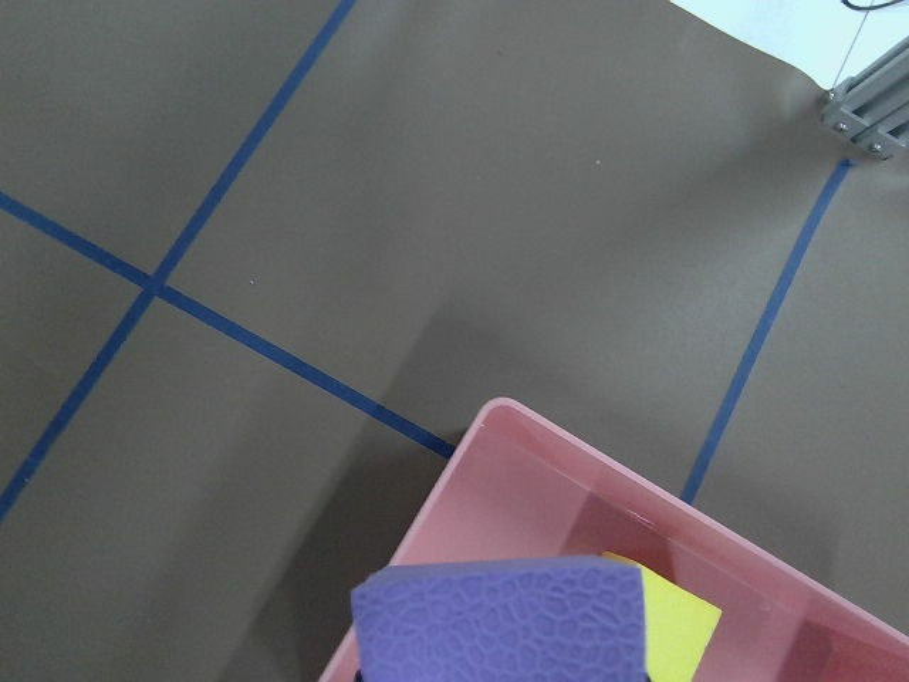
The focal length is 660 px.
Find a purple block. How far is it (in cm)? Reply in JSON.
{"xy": [560, 618], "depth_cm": 12.8}
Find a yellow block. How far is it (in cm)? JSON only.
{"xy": [683, 621], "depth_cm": 39.5}
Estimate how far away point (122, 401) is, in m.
0.443
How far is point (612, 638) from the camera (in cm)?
12.7
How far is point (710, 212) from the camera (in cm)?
50.6
